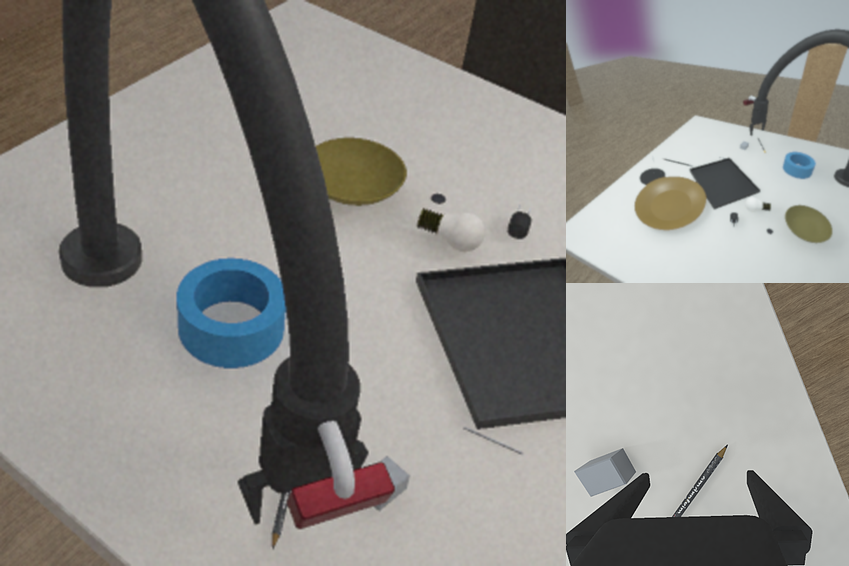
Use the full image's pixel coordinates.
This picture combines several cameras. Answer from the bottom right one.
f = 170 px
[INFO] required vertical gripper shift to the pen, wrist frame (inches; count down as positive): 1.0
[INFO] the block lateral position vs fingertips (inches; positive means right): -3.2
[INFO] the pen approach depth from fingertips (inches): 1.4
